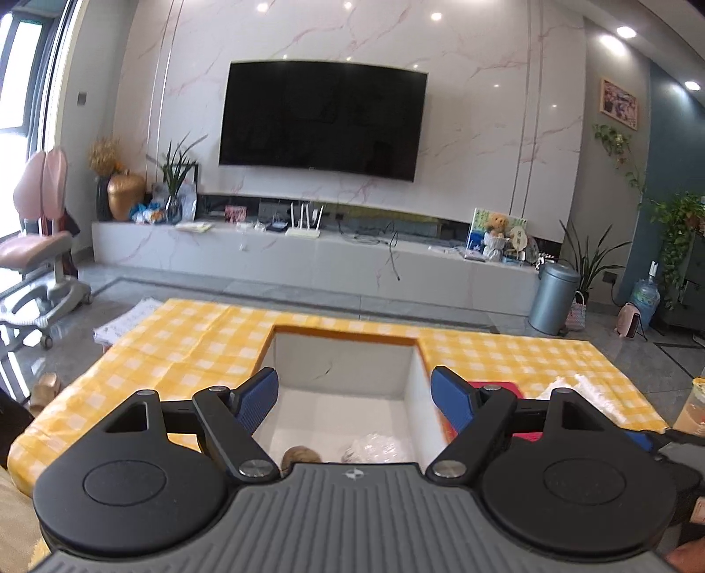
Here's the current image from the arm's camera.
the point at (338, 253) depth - 1.7 metres.
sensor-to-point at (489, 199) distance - 1.8 metres.
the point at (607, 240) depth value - 1.8 metres.
